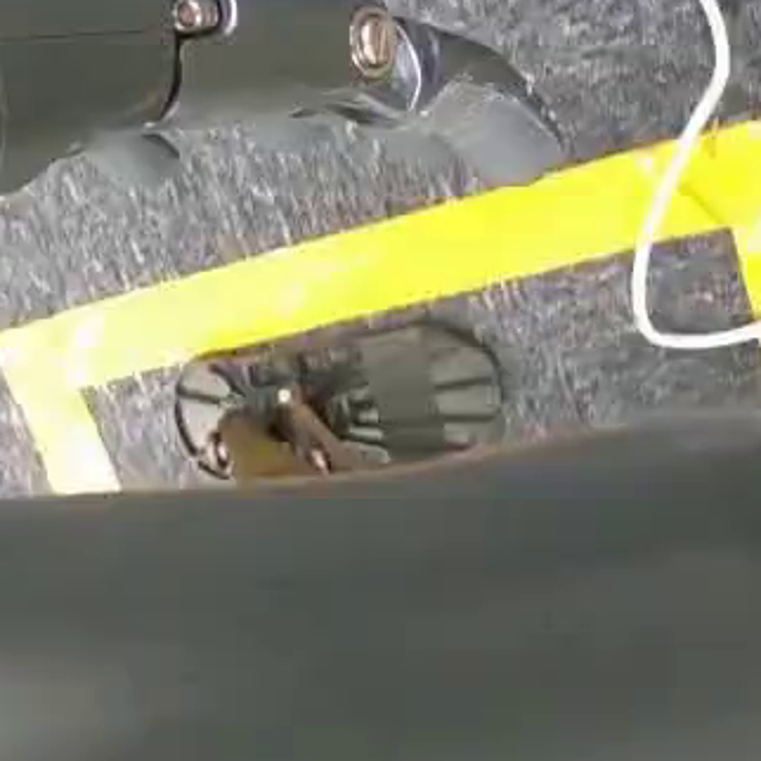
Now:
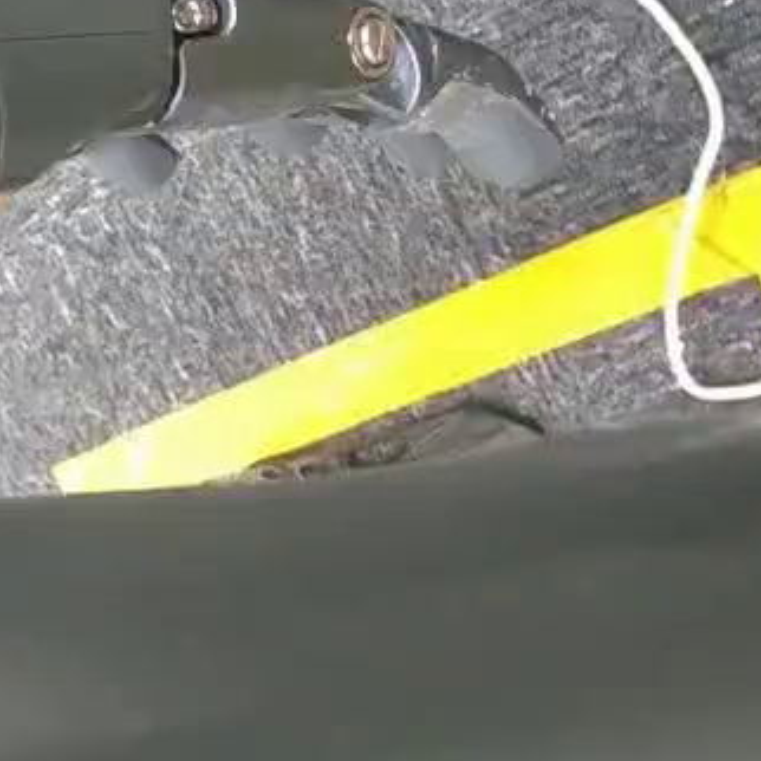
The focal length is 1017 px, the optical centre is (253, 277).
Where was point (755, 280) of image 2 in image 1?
[727, 232]
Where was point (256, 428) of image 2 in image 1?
[207, 321]
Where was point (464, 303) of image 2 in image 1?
[436, 220]
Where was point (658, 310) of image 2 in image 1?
[628, 252]
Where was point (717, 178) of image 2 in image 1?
[710, 126]
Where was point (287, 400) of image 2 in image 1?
[243, 296]
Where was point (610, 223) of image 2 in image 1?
[597, 158]
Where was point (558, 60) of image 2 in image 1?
out of view
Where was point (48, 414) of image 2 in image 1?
out of view
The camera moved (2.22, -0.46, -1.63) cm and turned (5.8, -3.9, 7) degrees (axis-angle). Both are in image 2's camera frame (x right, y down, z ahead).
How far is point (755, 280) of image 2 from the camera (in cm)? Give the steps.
Match in image 1: (727, 232)
Lens distortion: small
With the camera's turn undone = (727, 232) rotated by (-5.8, 3.9, -7) degrees = (810, 271)
Parallax in x = 810 - 755 = 55 px
Pixels from centre = 810 - 253 = 557 px
Depth = (focal length * move right - pixels from centre * move ahead) / parallax = (1017 * 2.22 - 557 * (-1.63)) / 55 = (2257.74 - (-907.91)) / 55 = 3165.65 / 55 = 57.6 cm
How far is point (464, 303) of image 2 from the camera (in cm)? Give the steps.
Match in image 1: (436, 220)
Lens distortion: small
With the camera's turn undone = (436, 220) rotated by (-5.8, 3.9, -7) degrees = (506, 296)
Parallax in x = 506 - 464 = 42 px
Pixels from centre = 506 - 253 = 253 px
Depth = (focal length * move right - pixels from centre * move ahead) / parallax = (1017 * 2.22 - 253 * (-1.63)) / 42 = (2257.74 - (-412.39)) / 42 = 2670.13 / 42 = 63.6 cm
